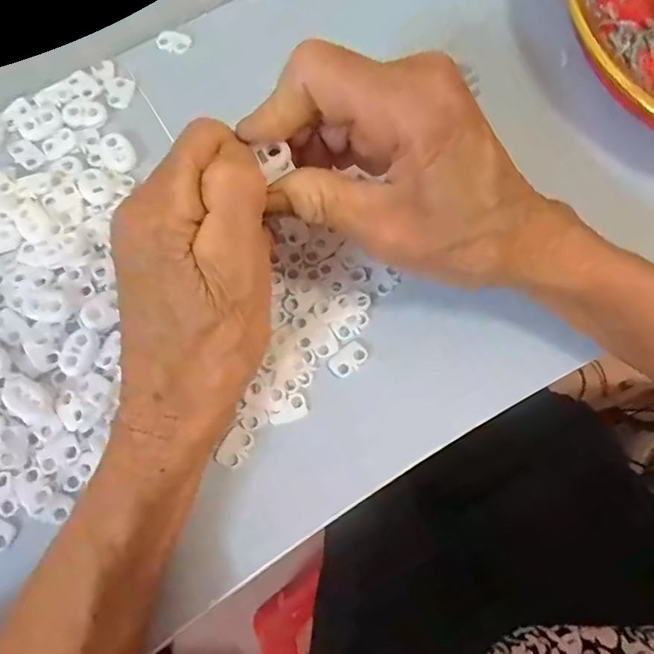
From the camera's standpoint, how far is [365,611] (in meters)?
0.371

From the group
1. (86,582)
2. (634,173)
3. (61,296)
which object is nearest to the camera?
(86,582)

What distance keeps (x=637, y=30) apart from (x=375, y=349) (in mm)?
229

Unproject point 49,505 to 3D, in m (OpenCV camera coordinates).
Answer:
(-0.120, 0.077, 0.230)

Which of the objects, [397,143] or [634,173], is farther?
[634,173]

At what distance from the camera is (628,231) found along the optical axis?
0.929ft

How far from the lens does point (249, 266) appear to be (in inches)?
7.11

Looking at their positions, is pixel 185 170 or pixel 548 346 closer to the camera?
pixel 185 170

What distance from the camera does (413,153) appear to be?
181 millimetres

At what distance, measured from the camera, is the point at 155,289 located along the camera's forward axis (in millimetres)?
177

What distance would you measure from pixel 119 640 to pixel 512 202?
0.210 meters

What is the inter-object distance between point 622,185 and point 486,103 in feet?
0.274

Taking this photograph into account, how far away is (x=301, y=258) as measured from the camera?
264 millimetres

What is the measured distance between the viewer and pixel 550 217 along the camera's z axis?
0.660 feet

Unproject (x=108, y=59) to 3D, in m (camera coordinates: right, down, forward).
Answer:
(-0.119, -0.146, 0.290)

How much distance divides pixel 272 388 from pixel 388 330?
0.062 meters

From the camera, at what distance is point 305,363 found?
9.77 inches

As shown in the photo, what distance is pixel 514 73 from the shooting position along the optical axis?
0.944ft

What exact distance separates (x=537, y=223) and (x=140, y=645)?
0.217 m

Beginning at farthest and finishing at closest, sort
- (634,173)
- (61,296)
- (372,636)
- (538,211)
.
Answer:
(372,636), (634,173), (61,296), (538,211)

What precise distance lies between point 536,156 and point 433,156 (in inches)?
5.48

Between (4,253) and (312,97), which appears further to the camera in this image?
(4,253)

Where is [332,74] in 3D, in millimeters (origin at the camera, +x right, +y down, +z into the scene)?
(2, -83, 175)
